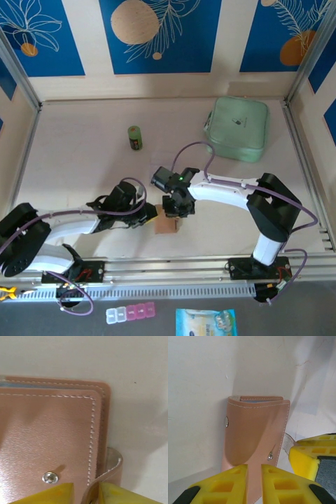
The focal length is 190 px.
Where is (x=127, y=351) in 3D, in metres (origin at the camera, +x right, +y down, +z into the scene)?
(0.021, -0.033, 0.089)

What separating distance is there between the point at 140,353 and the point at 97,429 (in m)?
0.04

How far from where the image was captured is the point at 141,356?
0.292 ft

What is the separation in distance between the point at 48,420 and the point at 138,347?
0.06 metres

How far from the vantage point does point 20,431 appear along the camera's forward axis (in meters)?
0.10

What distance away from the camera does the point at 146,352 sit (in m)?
0.09

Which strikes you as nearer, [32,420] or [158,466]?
[32,420]

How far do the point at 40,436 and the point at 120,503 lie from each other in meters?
0.05

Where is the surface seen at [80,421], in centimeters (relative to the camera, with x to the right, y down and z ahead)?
(-0.2, 0.1, 9.1)

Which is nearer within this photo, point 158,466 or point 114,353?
point 114,353

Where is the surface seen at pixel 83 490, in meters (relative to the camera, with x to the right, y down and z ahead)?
(0.000, 0.043, 0.111)

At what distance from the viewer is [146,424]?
0.10m

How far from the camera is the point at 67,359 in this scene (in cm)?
9.5

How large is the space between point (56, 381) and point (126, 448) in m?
0.06

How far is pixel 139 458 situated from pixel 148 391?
0.136 ft

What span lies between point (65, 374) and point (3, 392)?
0.106 feet

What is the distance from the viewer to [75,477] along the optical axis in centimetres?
10.6

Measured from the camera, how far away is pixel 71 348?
0.304 feet

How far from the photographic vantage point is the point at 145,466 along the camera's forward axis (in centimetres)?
11.4

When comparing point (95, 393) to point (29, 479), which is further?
point (29, 479)

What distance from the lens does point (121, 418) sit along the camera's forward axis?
0.340 ft
